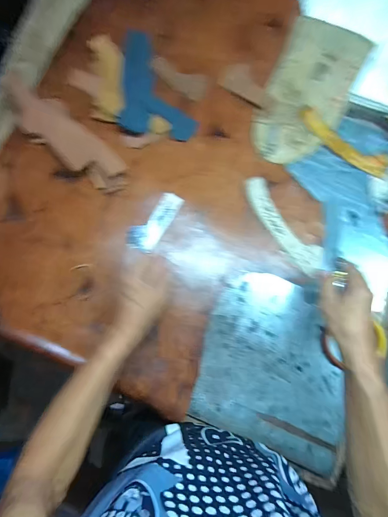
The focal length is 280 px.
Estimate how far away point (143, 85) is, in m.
0.538
